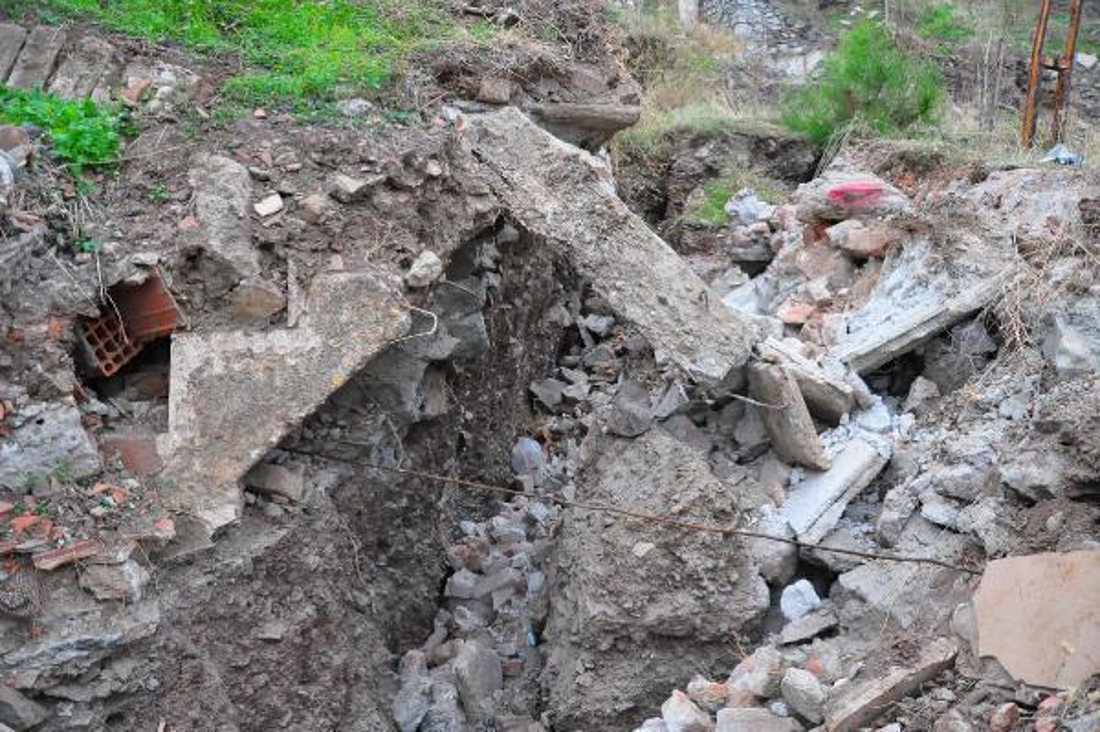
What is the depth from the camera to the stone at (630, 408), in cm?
488.3
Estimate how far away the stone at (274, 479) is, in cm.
430.5
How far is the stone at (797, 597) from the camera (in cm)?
454.7
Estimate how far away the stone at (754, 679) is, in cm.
395.3
